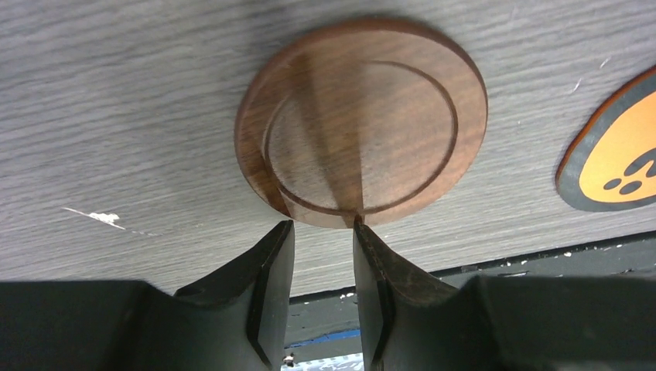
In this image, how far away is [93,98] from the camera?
0.10 metres

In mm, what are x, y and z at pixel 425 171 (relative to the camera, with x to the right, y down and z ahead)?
(39, -6, 131)

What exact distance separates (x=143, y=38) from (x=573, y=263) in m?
0.26

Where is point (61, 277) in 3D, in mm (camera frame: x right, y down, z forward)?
(-137, 47, 170)

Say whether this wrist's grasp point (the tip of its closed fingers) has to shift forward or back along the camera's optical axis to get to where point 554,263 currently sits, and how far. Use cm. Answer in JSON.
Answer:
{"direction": "forward", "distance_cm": 6.4}

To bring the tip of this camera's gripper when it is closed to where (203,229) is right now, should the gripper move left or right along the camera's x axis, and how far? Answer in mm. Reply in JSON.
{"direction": "left", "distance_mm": 54}

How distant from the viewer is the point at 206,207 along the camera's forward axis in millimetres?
143

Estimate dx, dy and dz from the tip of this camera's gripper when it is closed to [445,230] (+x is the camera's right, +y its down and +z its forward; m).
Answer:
(0.065, 0.005, 0.025)

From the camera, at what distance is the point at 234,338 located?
0.06 meters

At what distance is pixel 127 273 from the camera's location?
0.567 feet

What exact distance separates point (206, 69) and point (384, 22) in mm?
54

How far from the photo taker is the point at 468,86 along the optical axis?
10.6 centimetres

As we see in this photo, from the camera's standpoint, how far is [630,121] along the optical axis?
0.13 metres

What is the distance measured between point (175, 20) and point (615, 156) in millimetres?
177

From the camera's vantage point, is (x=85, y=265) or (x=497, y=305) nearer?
(x=497, y=305)

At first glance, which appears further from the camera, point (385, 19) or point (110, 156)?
point (110, 156)

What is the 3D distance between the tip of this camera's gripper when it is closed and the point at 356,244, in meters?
0.03

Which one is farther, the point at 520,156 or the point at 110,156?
the point at 520,156

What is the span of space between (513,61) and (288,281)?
0.11 meters

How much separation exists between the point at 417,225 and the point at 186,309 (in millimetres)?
141

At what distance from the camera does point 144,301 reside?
0.03 meters

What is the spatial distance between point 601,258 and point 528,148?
0.14 metres

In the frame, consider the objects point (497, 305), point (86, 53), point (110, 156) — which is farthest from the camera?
point (110, 156)

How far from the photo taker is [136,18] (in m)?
0.09

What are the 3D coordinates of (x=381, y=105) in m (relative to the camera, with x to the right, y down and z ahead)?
(0.017, -0.026, 0.108)

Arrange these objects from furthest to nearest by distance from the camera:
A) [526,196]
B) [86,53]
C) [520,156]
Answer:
[526,196] > [520,156] > [86,53]

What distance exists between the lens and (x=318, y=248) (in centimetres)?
17.4
